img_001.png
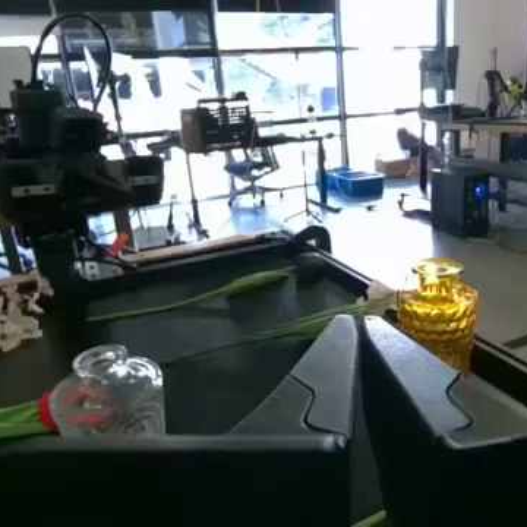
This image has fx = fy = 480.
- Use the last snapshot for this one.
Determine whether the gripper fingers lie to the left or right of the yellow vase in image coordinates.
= left
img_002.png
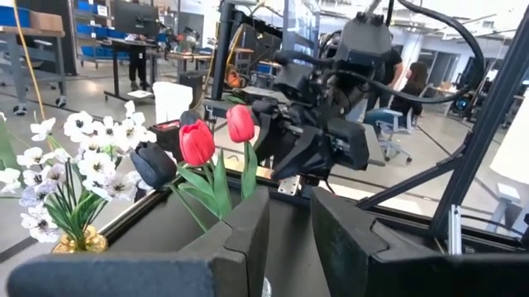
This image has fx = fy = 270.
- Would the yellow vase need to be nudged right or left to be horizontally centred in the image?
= right
